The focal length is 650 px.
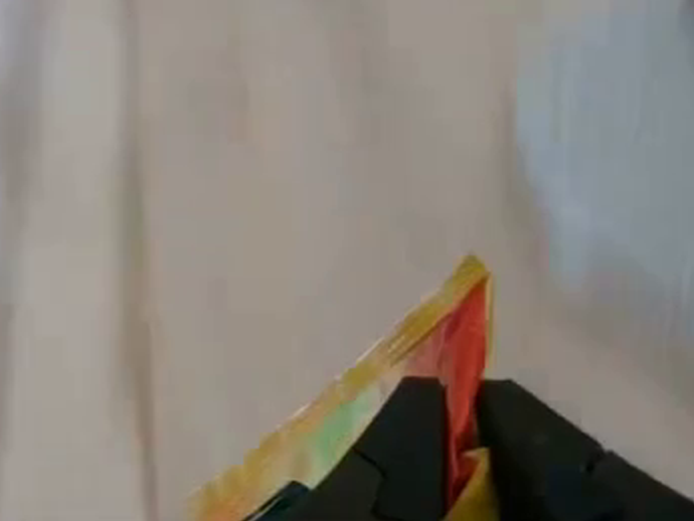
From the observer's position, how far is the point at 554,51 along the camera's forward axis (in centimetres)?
23.7

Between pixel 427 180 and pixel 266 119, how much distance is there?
0.07 meters

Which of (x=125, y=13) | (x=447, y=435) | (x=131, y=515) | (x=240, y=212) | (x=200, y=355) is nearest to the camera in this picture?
(x=447, y=435)

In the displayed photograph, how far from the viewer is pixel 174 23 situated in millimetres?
307

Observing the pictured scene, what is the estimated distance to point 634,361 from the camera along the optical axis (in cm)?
16.5

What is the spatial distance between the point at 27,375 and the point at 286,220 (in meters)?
0.10

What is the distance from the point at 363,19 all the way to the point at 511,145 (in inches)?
3.93

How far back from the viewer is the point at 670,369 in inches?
6.36

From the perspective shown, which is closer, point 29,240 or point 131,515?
point 131,515

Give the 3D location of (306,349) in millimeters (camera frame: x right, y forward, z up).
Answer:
(-12, 191, -26)

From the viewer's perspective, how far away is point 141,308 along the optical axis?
214 millimetres

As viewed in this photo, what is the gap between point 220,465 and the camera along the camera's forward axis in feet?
0.58

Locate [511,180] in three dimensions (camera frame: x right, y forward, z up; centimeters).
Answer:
(5.4, 20.9, 2.6)

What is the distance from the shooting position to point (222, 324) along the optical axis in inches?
7.99

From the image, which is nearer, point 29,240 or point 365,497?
point 365,497

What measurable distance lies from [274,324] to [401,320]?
39mm

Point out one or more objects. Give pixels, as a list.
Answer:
- sachet [387, 385]

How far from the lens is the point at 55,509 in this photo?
18.0 cm
